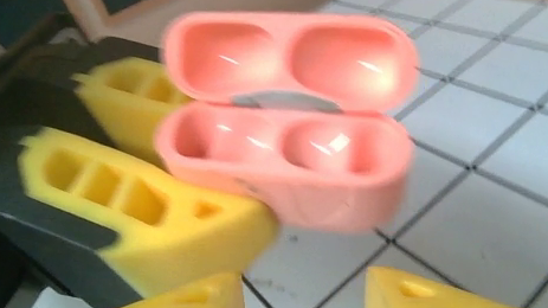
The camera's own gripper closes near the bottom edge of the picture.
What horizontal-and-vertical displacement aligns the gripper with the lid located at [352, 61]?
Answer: It needs 0.5 inches right and 1.4 inches up.
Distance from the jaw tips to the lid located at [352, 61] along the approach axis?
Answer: Still 1.4 inches.
